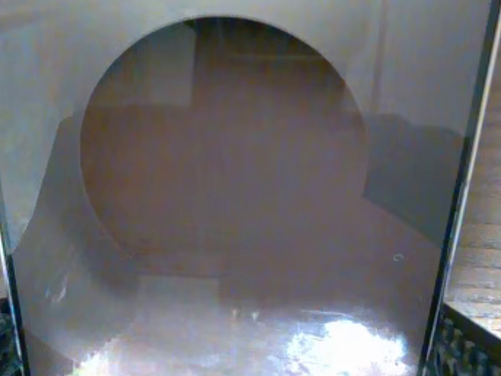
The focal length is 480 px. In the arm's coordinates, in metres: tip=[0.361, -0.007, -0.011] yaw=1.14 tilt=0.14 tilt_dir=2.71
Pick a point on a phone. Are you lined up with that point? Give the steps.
Phone: at (232, 45)
Spot straight below the gripper: (229, 328)
Gap right in the picture ≈ 0.000 m
Gap up in the picture ≈ 0.056 m
Picture right, in the arm's axes = (cos(yaw), sin(yaw)) = (cos(1.14), sin(1.14)) = (0.418, 0.909)
Picture up, in the arm's axes = (-sin(yaw), cos(yaw)) = (-0.909, 0.418)
Move = gap right × picture right + gap up × picture up = 0.000 × (0.418, 0.909) + 0.056 × (-0.909, 0.418) = (-0.051, 0.023) m
Goal = tip + move = (0.361, -0.007) + (-0.051, 0.023) = (0.310, 0.016) m
Distance to move = √((-0.051)² + 0.023²) = 0.056 m
Lined up (within 0.02 m)? 0.056 ≥ 0.02, so no
